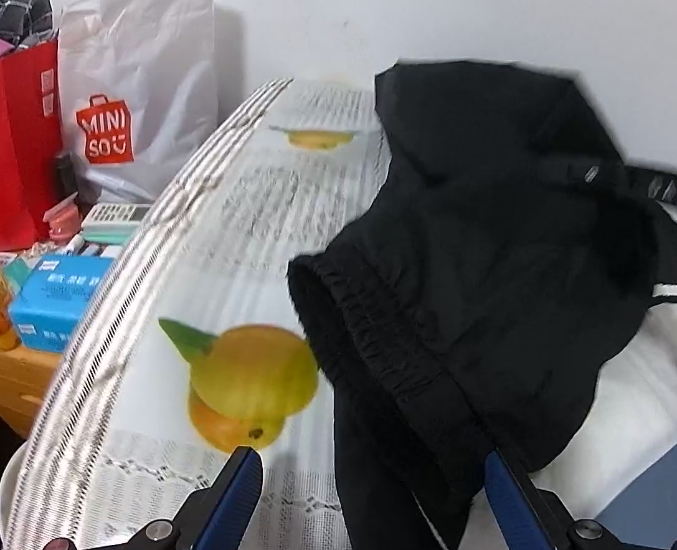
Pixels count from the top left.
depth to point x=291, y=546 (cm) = 10.7
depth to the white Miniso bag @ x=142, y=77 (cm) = 37.4
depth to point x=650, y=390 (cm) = 14.8
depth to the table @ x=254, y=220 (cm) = 23.4
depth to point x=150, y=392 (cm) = 14.0
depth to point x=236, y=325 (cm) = 17.4
